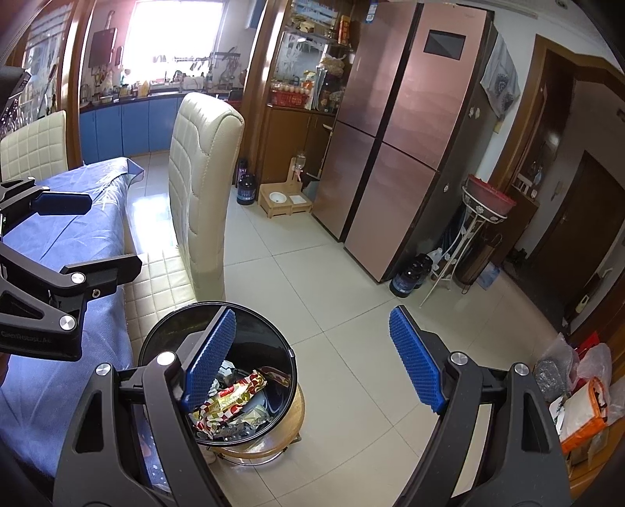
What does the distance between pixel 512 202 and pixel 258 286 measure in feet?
4.817

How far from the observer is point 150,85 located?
2079mm

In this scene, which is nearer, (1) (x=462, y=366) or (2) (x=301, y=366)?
(1) (x=462, y=366)

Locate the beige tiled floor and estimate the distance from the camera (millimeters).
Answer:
[351,312], 1277 millimeters

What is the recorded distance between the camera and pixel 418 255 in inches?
59.18

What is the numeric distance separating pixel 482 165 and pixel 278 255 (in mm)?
1511

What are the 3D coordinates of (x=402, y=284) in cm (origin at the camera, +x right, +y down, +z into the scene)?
(56.3, 21.4, 141.7)

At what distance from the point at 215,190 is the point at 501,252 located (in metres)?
2.810

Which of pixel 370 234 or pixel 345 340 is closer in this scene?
pixel 345 340

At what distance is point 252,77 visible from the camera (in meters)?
1.510

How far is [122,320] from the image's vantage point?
0.252m

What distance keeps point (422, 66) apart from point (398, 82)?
7.15 inches

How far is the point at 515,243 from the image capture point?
75.22 inches

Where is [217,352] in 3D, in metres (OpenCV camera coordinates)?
(-0.041, 0.044, 0.092)

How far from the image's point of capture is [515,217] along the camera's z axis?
5.953 ft

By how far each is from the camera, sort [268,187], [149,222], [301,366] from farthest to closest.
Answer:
1. [268,187]
2. [149,222]
3. [301,366]

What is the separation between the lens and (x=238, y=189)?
73.30 inches

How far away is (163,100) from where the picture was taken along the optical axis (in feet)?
6.819

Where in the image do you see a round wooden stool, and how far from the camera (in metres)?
[273,440], 0.386 metres
